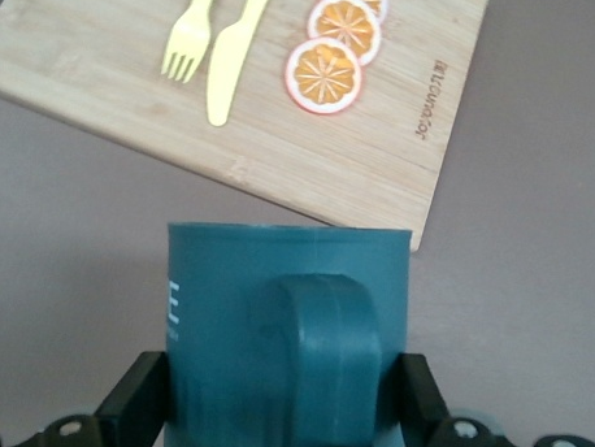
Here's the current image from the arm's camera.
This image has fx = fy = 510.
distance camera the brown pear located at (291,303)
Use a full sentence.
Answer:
I can't answer that: there isn't a brown pear in the photo.
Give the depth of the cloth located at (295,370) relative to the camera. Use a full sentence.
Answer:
I'd need a view that shows the cloth, and this one doesn't.
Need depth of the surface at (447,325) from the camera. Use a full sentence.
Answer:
The surface at (447,325) is at a depth of 380mm.
